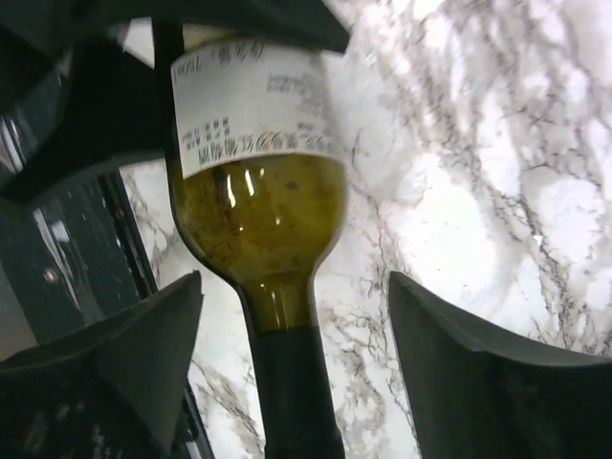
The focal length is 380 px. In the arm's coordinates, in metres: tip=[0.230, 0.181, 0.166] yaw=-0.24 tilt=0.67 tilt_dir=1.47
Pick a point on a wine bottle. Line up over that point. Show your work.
Wine bottle: pixel (258, 181)
Going straight down, the gripper lands at: (294, 281)
Error right in the picture ≈ -0.008 m
Error up in the picture ≈ 0.041 m
Picture right, in the arm's axes = (cos(yaw), sin(yaw)) = (cos(-0.24), sin(-0.24)) = (0.971, -0.238)
Picture up, in the arm's axes = (-sin(yaw), cos(yaw)) = (0.238, 0.971)
Move = error right * picture right + error up * picture up = -0.008 * (0.971, -0.238) + 0.041 * (0.238, 0.971) = (0.002, 0.042) m
Target = tip + move = (0.230, 0.181) + (0.002, 0.042) = (0.232, 0.223) m
Length of the move = sqrt(0.002^2 + 0.042^2) = 0.042 m
Lined up to begin with (within 0.02 m)? 0.042 >= 0.02, so no
